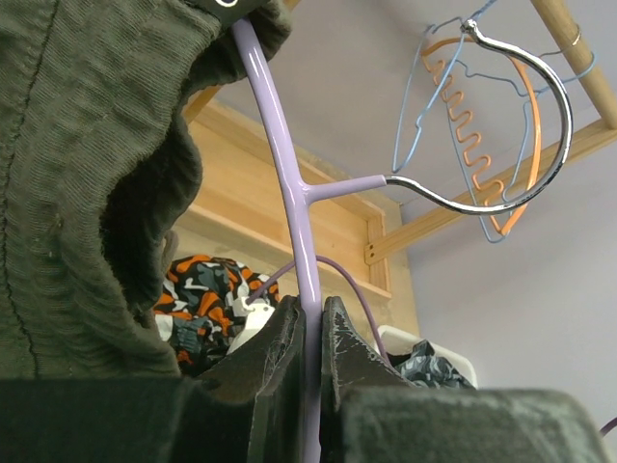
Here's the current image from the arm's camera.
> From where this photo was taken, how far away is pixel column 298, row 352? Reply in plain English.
The camera is 9.1 centimetres from pixel column 298, row 352.
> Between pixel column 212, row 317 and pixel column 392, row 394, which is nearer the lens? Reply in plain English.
Pixel column 392, row 394 is nearer.
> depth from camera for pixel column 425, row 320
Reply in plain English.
105.0 centimetres.
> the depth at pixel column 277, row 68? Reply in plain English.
It's roughly 78.8 centimetres from the lens.
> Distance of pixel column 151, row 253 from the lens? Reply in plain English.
Roughly 15.2 centimetres.
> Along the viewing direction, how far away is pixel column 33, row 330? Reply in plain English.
Depth: 13.4 centimetres.
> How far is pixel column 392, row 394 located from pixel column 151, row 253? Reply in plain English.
Roughly 13.5 centimetres.
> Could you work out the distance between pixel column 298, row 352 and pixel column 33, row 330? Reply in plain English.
It comes to 9.4 centimetres.
